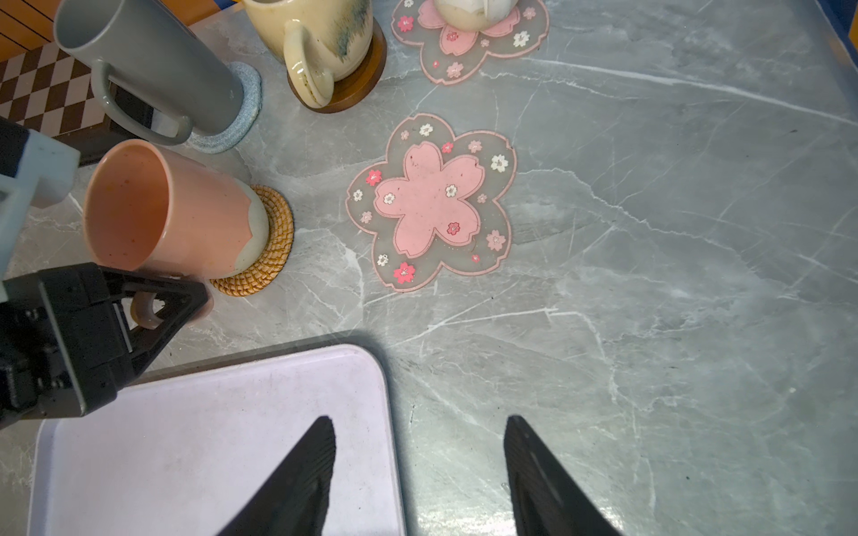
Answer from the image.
Q1. Which way must the camera pan, left or right, for the rattan coaster seen at 246,283 to arrive at the middle of the frame?
(a) right (b) left
A1. b

Q2. If the gripper is at the image centre, which way, right or left, must it move in the image to get away from the grey cup?
(a) right (b) left
A2. a

